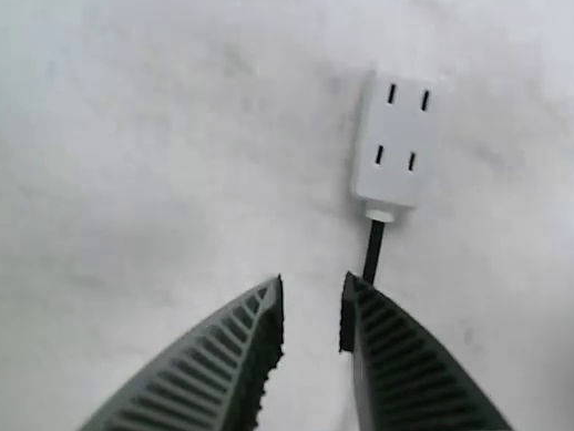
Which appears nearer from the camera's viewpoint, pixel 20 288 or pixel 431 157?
pixel 431 157

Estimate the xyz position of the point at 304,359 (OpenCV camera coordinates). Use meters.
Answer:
(0.007, 0.061, 0.215)

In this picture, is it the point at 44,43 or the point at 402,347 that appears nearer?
the point at 402,347

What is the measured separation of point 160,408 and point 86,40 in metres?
0.142

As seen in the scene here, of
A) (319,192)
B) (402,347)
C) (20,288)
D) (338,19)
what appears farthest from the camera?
(20,288)

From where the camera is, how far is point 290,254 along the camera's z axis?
0.202 meters

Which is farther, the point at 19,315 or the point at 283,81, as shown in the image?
the point at 19,315

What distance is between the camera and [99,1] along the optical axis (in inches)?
6.95

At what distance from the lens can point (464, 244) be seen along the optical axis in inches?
7.65

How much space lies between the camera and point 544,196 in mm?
186

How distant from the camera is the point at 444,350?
10.2 cm

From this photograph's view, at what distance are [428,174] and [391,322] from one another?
0.283 feet

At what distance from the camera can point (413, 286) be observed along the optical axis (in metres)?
0.201

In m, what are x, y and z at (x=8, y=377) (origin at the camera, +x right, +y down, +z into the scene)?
(-0.126, 0.073, 0.235)

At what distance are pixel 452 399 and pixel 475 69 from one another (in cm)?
12.4

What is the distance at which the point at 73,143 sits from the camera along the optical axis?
0.642 ft

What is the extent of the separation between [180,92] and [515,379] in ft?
0.581

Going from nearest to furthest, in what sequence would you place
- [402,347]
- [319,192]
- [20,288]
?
[402,347]
[319,192]
[20,288]

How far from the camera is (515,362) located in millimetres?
208

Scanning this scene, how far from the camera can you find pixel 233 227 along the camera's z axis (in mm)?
200

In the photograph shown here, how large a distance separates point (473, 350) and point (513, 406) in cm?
3.2

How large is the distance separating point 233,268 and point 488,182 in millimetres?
104

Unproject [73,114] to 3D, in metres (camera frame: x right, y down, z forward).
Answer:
(-0.080, -0.038, 0.192)
